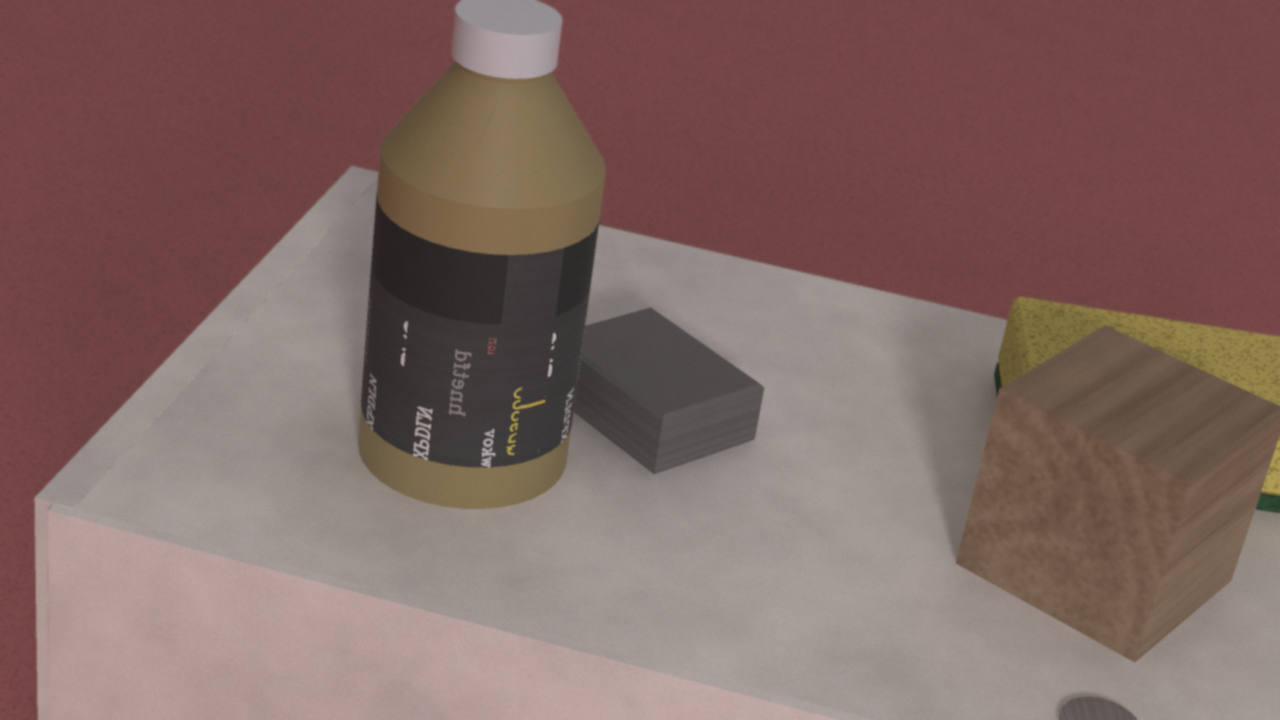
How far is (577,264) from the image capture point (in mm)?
609

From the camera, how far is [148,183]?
1835mm

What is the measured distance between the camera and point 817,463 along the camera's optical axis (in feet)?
2.239

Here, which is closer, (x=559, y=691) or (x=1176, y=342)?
(x=559, y=691)

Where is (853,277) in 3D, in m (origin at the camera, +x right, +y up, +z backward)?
(0.188, 0.073, -1.856)

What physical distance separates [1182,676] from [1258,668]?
0.084 ft

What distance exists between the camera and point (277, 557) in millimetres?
601

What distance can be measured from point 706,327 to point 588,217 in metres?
0.155

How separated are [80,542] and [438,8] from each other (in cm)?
173.0

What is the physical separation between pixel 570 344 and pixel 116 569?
0.147 m

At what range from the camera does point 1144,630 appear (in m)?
0.605

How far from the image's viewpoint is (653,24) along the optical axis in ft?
7.629

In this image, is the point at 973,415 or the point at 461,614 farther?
the point at 973,415

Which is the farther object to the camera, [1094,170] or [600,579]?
[1094,170]

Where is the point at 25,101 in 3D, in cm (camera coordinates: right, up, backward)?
(-56.6, 23.8, -194.5)

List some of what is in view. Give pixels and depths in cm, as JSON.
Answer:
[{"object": "block", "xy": [662, 391], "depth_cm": 66.5}, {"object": "cube", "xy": [1118, 489], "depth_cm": 59.6}]

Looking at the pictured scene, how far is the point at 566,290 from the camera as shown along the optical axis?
0.610m

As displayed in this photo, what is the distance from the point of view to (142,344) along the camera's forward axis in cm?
160.2
